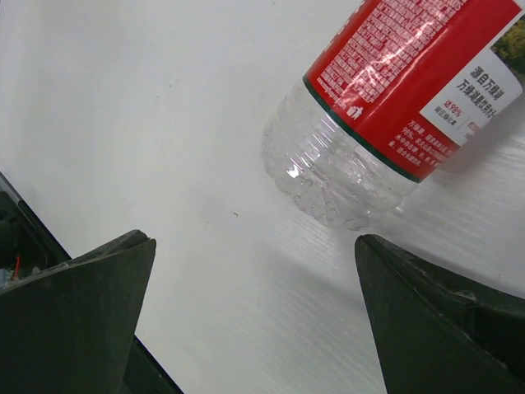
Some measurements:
<question>What distance lies between the red label and the tips of the gripper? I need it in mm. Tell me briefly.</question>
<answer>The red label is 90 mm away.</answer>
